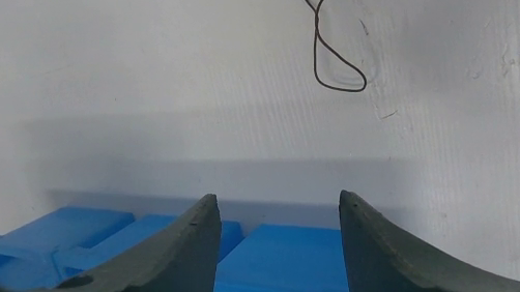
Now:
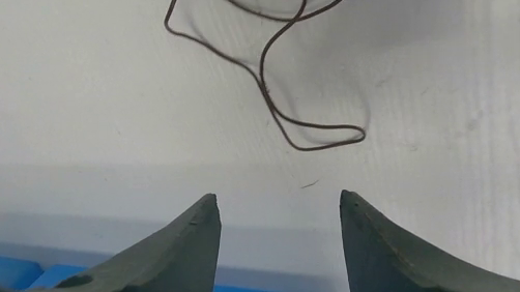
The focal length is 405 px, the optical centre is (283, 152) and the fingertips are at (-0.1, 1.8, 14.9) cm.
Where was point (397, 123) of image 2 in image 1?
[462, 55]
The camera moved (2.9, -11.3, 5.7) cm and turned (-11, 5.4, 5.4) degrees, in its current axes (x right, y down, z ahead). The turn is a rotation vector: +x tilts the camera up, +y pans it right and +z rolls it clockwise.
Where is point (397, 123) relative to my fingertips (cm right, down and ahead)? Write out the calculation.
Match in image 1: (462, 55)
Lens distortion: small
With the camera's turn undone = (462, 55) rotated by (11, -5.4, -5.4) degrees = (415, -43)
Parallax in y = -43 − 123 = -166 px
Pixels from centre = -43 − 152 = -195 px
Depth = (focal length × move down − pixels from centre × move ahead) / parallax = (405 × (-11.3) − (-195) × 5.7) / (-166) = (-4576.5 − (-1111.5)) / (-166) = -3465 / (-166) = 20.9 cm
Right of the camera = (x − centre x) × depth / focal length = (397 − 283) × 20.9 / 405 = 5.9 cm
Down from the camera = (y − centre y) × depth / focal length = (123 − 152) × 20.9 / 405 = -1.5 cm
Offset = (right, down, depth) − fingertips = (5.9, -1.5, 20.9) − (-0.1, 1.8, 14.9) = (6.0, -3.3, 6.0) cm
Would closing now pinch that exact spot? no
